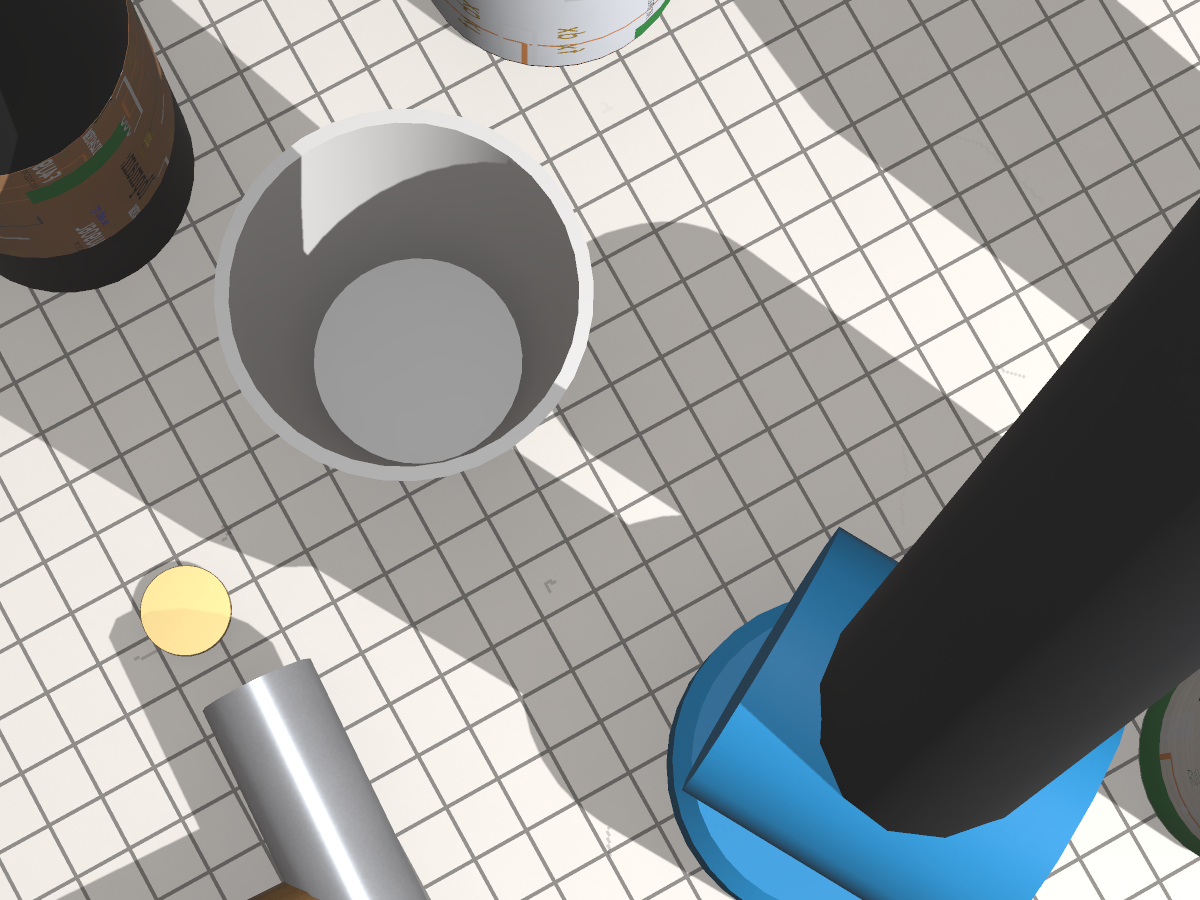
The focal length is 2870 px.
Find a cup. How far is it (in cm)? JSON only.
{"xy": [403, 294], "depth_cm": 67.3}
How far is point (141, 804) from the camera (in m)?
0.659
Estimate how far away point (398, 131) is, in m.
0.600
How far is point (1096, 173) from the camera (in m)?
0.686
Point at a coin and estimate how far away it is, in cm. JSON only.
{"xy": [185, 610], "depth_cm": 66.3}
